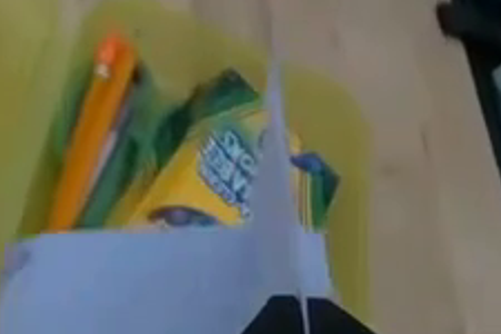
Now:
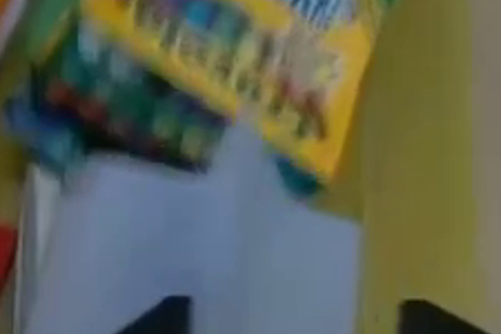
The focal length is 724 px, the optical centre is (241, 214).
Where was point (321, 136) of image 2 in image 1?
hidden
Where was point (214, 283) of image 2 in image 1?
out of view
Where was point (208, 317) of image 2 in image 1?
out of view
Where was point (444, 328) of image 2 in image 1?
on the gripper
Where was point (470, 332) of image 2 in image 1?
on the gripper
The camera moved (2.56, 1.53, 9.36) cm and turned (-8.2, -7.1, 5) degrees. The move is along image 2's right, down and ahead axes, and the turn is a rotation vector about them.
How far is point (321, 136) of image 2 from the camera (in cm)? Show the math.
In image 1: hidden, so can't triangulate
Depth by eye ≈ 17.6 cm
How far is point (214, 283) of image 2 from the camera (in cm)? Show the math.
In image 1: out of view, so can't triangulate
Depth by eye ≈ 16.2 cm
